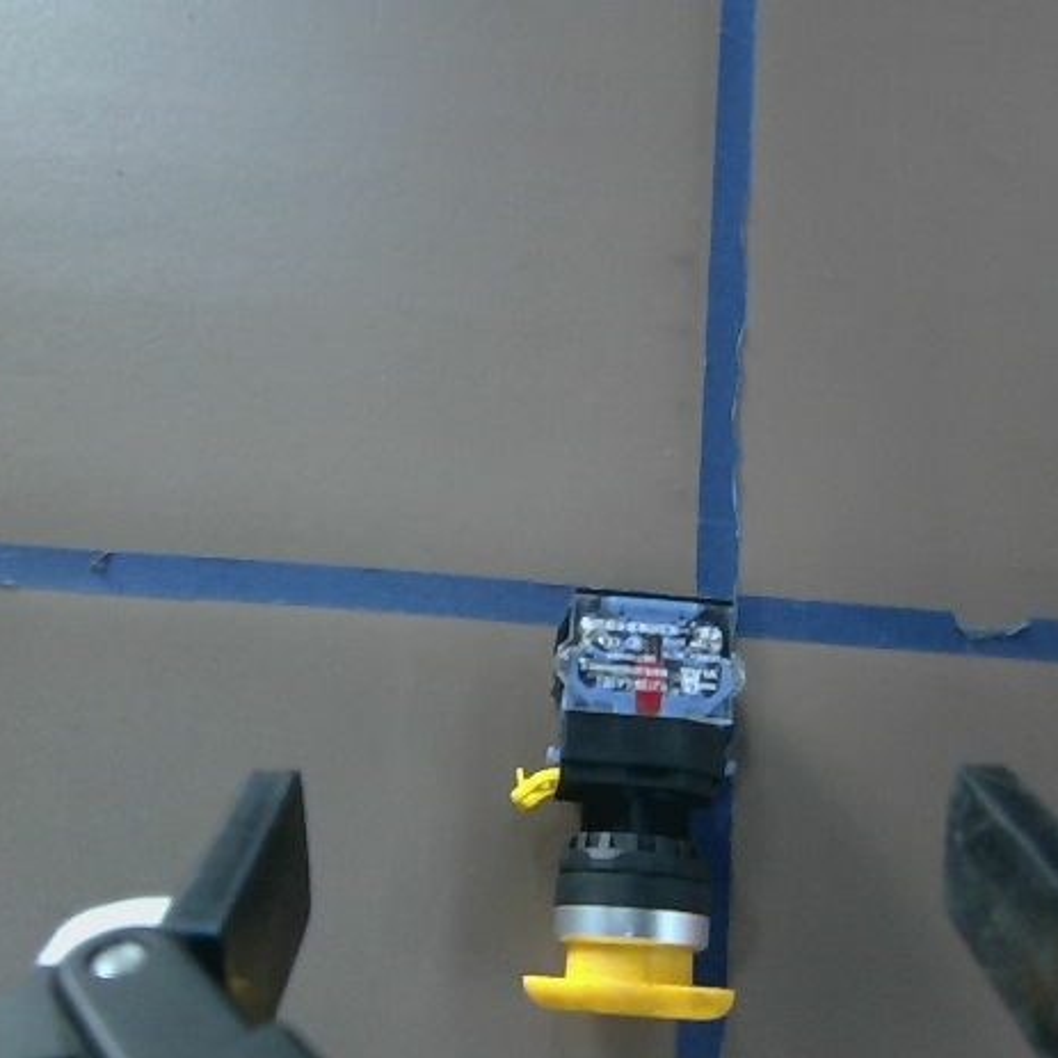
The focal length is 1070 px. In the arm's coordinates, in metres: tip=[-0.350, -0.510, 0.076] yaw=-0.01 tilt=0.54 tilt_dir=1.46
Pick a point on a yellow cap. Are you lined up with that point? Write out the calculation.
Yellow cap: at (611, 976)
Going straight down, the gripper lands at: (602, 825)
Offset right in the picture ≈ 0.000 m
Offset up in the picture ≈ -0.026 m
Picture right, in the arm's axes = (cos(yaw), sin(yaw)) = (cos(-0.01), sin(-0.01)) = (1.000, -0.010)
Picture up, in the arm's axes = (-sin(yaw), cos(yaw)) = (0.010, 1.000)
Move = offset right × picture right + offset up × picture up = 0.000 × (1.000, -0.010) + (-0.026) × (0.010, 1.000) = (0.000, -0.026) m
Target = tip + move = (-0.350, -0.510) + (0.000, -0.026) = (-0.350, -0.536) m
Length of the move = √(0.000² + (-0.026)²) = 0.026 m
Lined up (within 0.02 m)? 0.026 ≥ 0.02, so no
